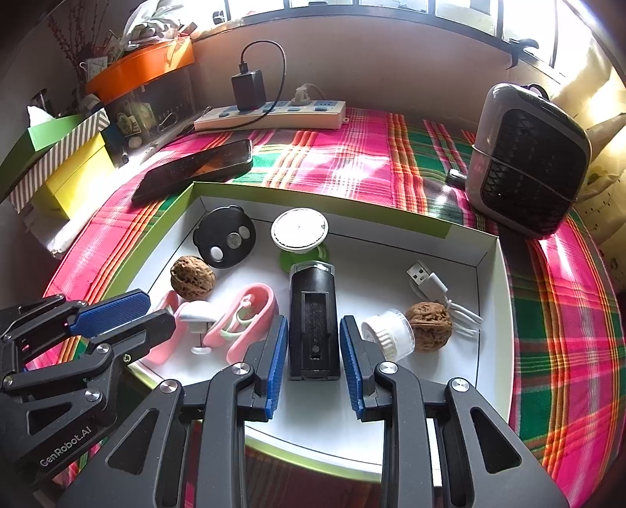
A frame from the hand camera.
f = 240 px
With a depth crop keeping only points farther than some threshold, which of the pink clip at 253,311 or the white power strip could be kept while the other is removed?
the white power strip

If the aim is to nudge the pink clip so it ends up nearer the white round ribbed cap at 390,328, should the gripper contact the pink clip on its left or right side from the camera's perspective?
left

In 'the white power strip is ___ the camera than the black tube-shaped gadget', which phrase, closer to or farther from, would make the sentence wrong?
closer to

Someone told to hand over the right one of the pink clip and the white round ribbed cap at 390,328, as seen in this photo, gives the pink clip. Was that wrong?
yes

